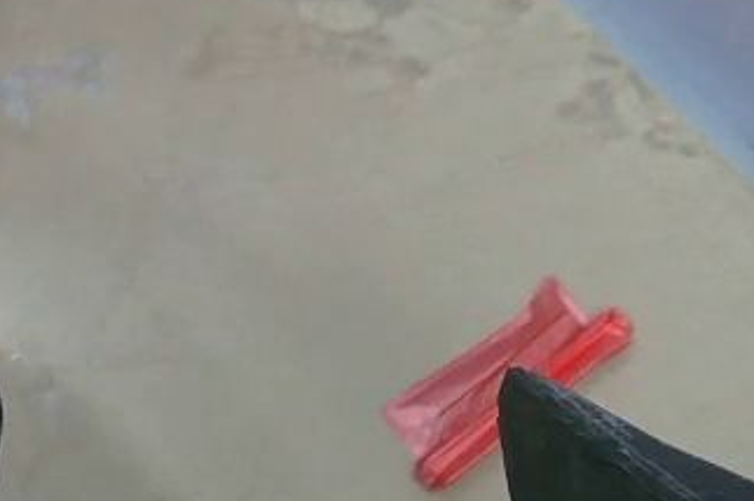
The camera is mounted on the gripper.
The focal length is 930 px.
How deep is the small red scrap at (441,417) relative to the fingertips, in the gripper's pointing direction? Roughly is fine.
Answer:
Something like 0.13 m.
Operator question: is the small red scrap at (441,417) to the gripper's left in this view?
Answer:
no
